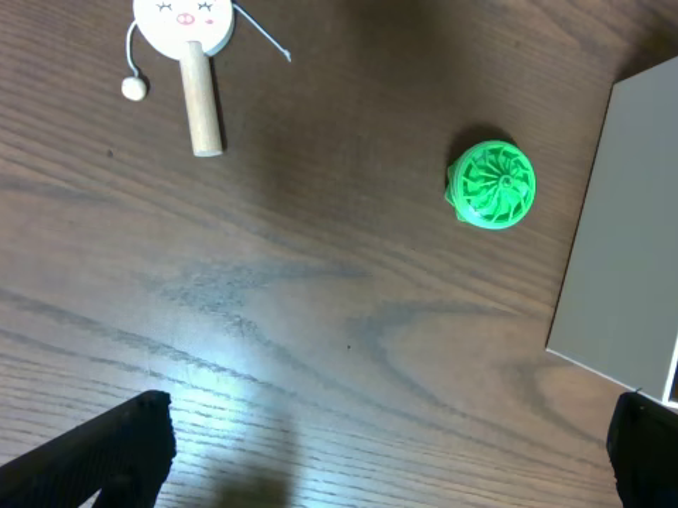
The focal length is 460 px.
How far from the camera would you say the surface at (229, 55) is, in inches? 10.4 inches
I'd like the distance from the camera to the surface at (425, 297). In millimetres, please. 284 millimetres
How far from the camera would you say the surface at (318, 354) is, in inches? 11.0 inches
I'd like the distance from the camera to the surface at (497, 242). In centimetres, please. 28.7 centimetres
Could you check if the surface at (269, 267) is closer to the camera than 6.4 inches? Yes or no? No
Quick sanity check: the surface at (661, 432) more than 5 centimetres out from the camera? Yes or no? Yes
